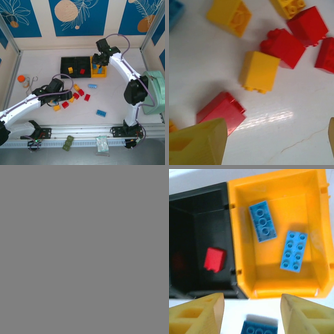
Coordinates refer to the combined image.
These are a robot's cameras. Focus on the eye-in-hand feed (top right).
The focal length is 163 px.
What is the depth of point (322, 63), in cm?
22.9
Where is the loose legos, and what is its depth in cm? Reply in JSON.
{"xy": [330, 54], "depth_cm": 22.8}
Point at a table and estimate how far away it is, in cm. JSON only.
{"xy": [315, 103], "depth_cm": 24.9}
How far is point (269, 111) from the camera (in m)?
0.216
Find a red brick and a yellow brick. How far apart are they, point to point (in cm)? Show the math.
Red brick: pixel (282, 48), depth: about 18.4 cm
Yellow brick: pixel (258, 71), depth: about 17.3 cm
Offset across the image: about 3.7 cm
Depth offset = 18.4 - 17.3 = 1.1 cm
Straight-line distance = sqrt(offset across the image^2 + depth offset^2) = sqrt(3.7^2 + 1.1^2) = 3.9 cm
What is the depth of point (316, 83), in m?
0.247
